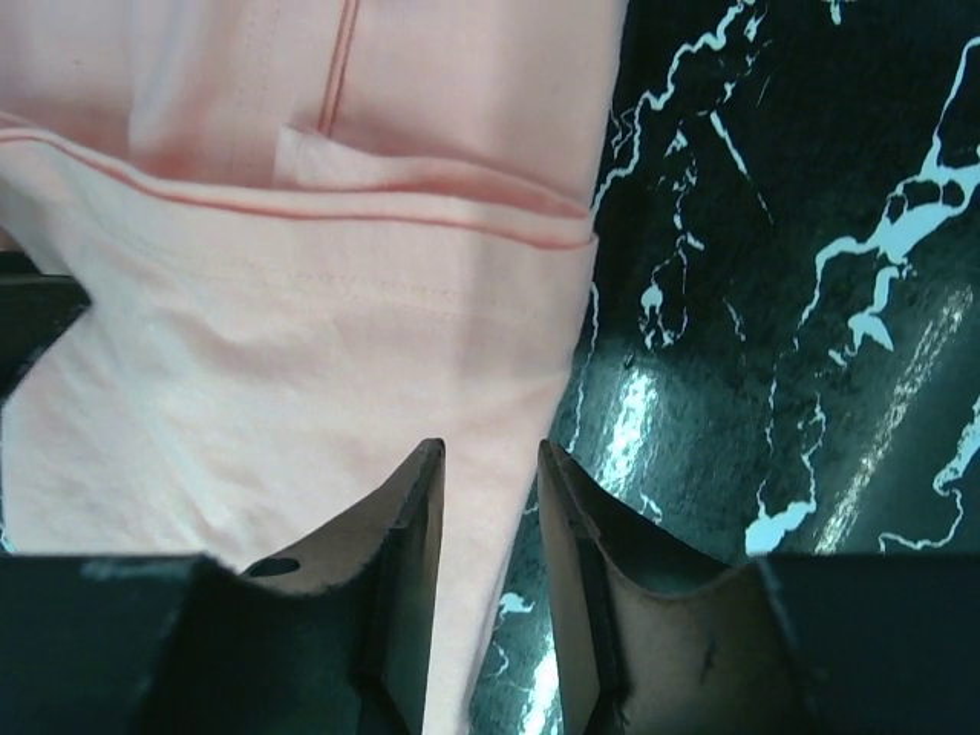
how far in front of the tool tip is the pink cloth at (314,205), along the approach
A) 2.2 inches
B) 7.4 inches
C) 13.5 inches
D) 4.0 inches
A)

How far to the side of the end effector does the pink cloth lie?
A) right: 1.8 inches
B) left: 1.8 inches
B)

